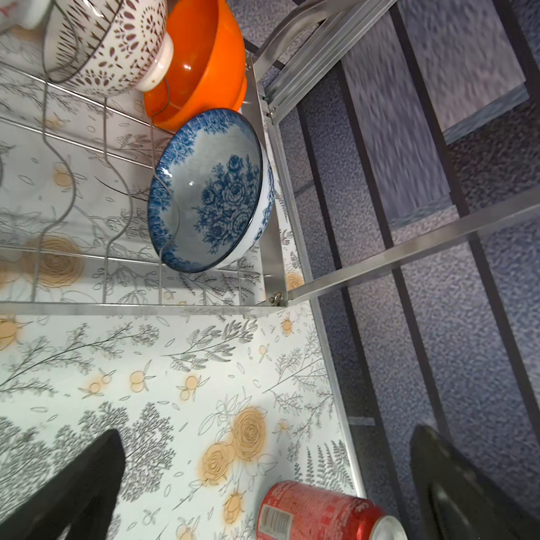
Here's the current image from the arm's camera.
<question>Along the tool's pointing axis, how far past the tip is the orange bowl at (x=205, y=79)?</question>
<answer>0.204 m.</answer>
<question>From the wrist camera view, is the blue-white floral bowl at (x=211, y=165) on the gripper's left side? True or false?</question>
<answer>True.</answer>
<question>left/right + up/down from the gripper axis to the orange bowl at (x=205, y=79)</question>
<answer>Left by 0.048 m / up by 0.107 m.</answer>
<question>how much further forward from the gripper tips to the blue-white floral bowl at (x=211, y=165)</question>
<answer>0.219 m.</answer>
